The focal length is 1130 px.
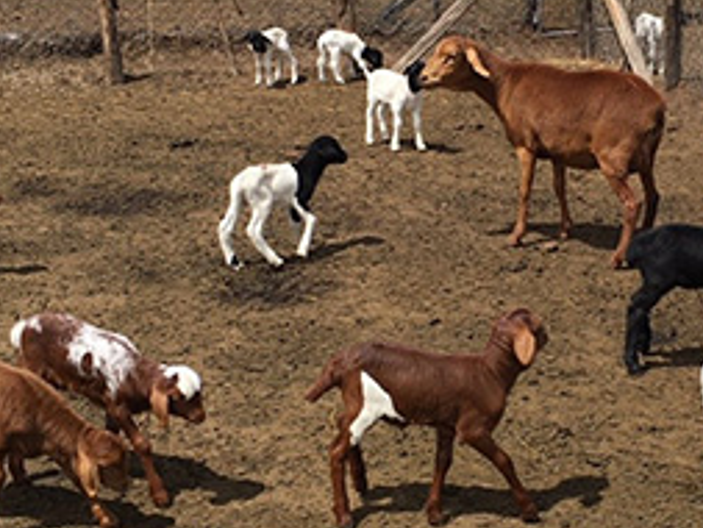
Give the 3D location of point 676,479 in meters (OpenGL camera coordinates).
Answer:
(1.63, -1.09, -5.60)

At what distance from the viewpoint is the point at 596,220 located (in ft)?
32.0

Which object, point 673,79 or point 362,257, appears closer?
point 362,257

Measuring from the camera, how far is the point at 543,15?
1720 cm

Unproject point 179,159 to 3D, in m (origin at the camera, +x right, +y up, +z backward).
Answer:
(-1.73, 1.07, -11.90)

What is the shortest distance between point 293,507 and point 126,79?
11015 millimetres

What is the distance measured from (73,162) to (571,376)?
6.78 metres

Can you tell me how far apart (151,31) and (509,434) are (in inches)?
484

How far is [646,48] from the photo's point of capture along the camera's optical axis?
14.8 metres

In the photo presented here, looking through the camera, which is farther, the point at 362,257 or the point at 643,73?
the point at 643,73

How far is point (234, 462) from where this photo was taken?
20.1ft

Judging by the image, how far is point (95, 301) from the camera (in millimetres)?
8334

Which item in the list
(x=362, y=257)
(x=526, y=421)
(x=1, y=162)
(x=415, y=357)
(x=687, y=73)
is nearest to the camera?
(x=415, y=357)

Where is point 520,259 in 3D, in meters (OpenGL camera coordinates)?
(1.32, 0.03, -8.78)

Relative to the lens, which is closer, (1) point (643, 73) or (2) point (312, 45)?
(1) point (643, 73)

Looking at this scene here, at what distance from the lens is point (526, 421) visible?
20.7 feet

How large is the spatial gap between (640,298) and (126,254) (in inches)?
170

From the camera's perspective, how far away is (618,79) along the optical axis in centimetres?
876

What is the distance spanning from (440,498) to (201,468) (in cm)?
139

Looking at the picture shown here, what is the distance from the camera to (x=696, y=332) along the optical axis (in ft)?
24.3

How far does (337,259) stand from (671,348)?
9.43 ft

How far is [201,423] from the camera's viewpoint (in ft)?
20.7

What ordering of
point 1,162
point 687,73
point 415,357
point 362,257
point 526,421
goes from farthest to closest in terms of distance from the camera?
1. point 687,73
2. point 1,162
3. point 362,257
4. point 526,421
5. point 415,357
